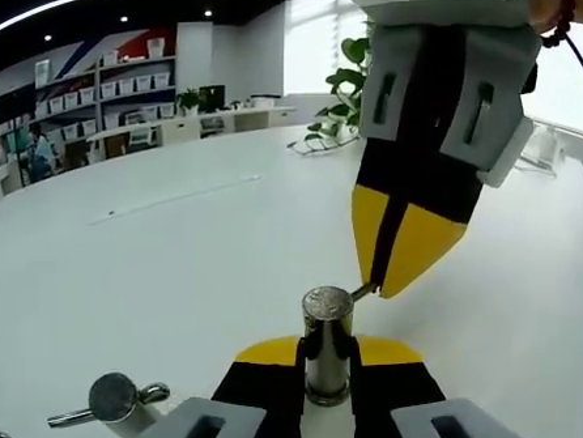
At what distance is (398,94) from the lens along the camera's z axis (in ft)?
0.338

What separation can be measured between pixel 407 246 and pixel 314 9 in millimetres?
4193

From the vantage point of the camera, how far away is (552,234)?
0.246 metres

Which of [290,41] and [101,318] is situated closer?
[101,318]

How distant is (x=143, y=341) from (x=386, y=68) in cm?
21.3

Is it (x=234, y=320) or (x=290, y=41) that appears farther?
(x=290, y=41)

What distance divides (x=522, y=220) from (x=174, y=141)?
2.947m

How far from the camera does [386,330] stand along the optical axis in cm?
16.1

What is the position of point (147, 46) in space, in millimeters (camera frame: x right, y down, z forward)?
(-2777, -3127, 3872)

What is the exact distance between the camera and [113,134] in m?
2.334

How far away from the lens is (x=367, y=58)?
2.063 feet

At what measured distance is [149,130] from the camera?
3.822 metres

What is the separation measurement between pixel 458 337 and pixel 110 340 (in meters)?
0.237

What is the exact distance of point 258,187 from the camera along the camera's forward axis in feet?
1.397

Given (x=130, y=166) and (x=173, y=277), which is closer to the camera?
(x=173, y=277)

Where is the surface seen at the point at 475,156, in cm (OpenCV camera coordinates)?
(6.4, -2.2, 8.0)

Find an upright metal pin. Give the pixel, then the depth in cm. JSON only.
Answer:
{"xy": [330, 332], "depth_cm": 9.8}

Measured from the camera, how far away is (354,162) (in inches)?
21.73
